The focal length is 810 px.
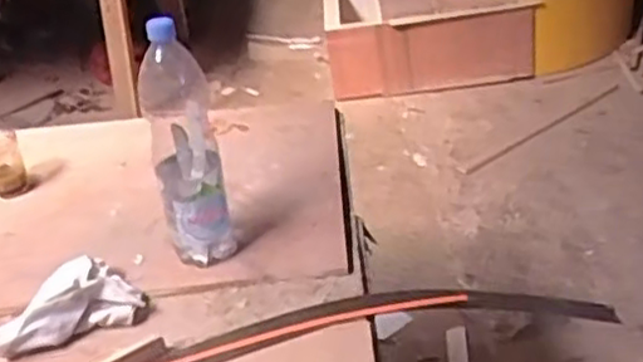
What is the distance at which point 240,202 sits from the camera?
124.5 centimetres

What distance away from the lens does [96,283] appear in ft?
3.414

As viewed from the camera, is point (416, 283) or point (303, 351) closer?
point (303, 351)

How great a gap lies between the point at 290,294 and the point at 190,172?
8.52 inches

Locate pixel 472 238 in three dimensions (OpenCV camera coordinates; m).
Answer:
(0.468, 0.176, 2.468)

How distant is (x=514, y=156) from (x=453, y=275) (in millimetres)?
617

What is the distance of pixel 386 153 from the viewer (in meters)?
2.980

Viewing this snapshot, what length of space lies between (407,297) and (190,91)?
378 mm

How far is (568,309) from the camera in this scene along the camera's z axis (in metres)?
1.127

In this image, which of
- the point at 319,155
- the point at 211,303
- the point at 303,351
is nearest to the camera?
the point at 303,351

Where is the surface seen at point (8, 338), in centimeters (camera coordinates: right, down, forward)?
(-37.5, 18.9, 99.2)

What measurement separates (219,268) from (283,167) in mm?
258

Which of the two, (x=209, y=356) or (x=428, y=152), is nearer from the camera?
(x=209, y=356)

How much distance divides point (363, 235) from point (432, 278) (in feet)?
4.136

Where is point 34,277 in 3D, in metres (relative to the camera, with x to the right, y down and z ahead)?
(-0.396, 0.132, 1.139)

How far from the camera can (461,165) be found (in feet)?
9.226

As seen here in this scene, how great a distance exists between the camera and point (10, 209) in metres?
1.325

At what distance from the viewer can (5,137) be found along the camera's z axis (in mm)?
1304

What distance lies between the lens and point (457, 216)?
2.634m

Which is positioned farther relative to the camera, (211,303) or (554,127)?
(554,127)

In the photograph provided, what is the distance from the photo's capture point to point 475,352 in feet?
6.705

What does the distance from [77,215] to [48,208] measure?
7.2 cm

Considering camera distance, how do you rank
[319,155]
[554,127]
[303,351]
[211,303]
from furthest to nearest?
[554,127] → [319,155] → [211,303] → [303,351]
